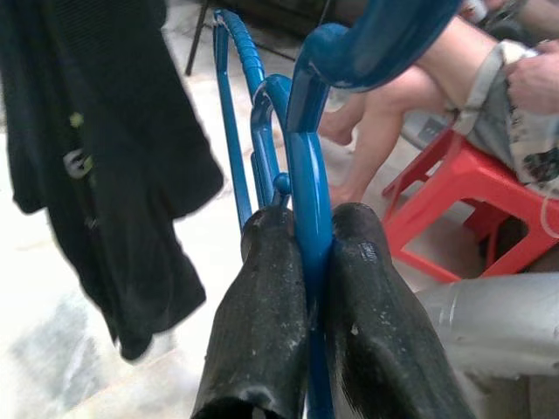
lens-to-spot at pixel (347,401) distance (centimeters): 6.0
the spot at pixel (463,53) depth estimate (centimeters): 72.3
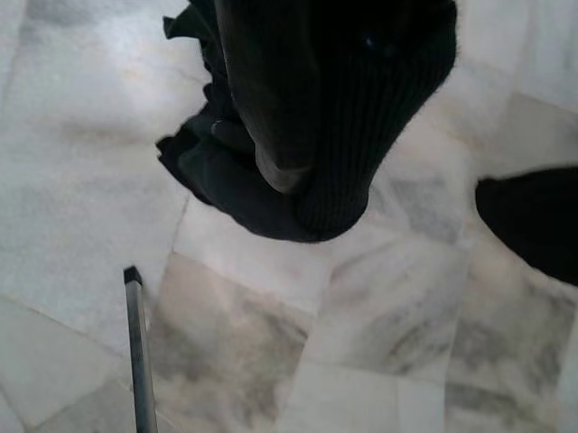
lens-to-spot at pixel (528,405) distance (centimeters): 82.0
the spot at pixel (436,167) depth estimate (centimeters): 67.6
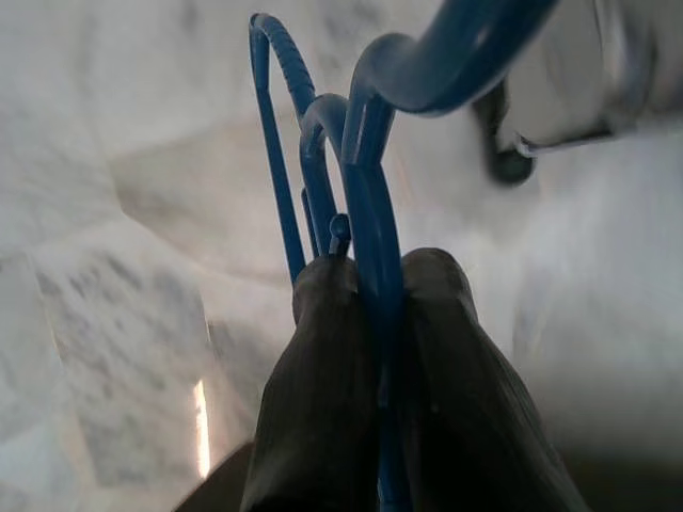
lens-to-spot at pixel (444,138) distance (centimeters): 54.9
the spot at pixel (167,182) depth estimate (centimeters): 61.9
